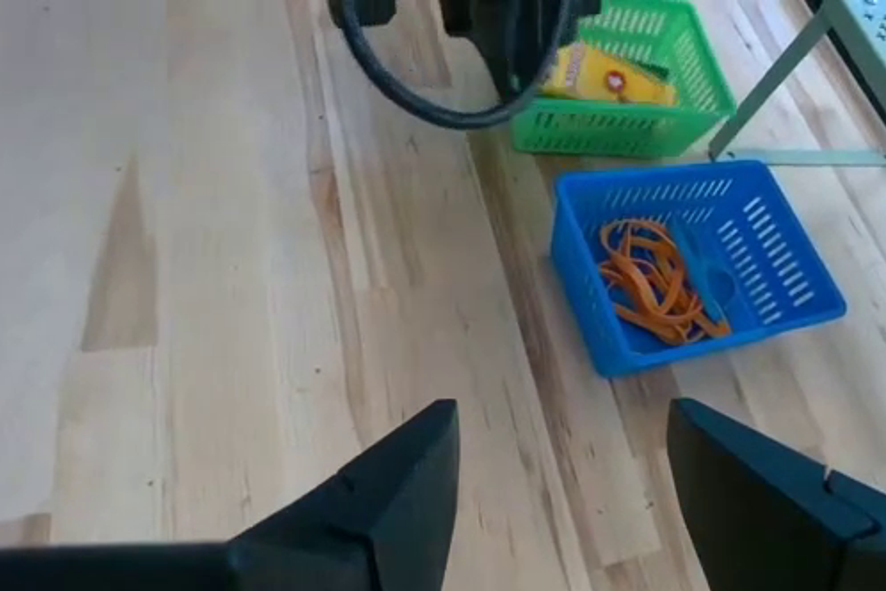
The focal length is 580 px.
In a top-bottom mirrored copy of this photo, which side shows the green basket located at (644, 29), right or left?
right
Would a gripper entering from the right border of the photo reach the blue basket located at (724, 196) sooner than one entering from the left border?
yes
